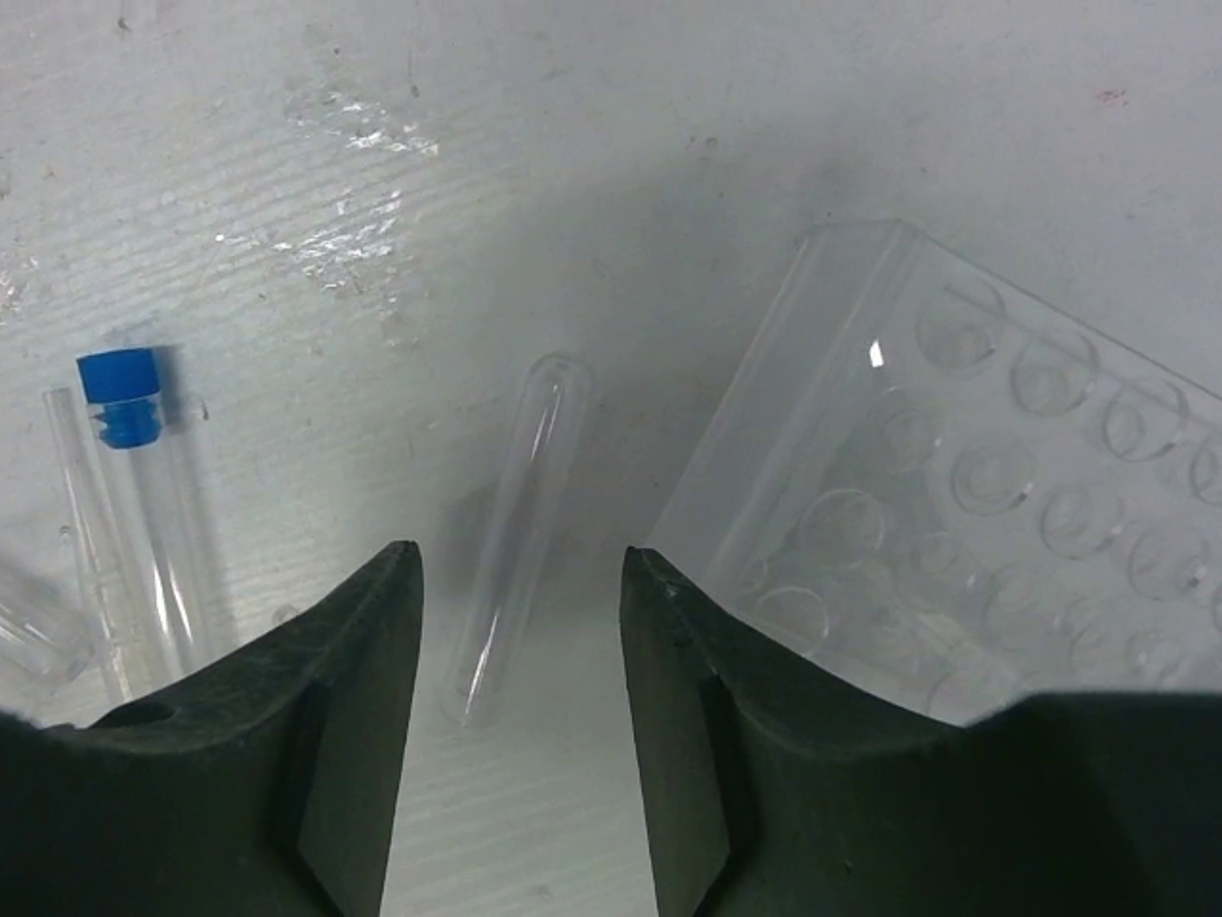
How long is the wide tube at (556,396) at its longest point? No need to be exact.
~0.08 metres

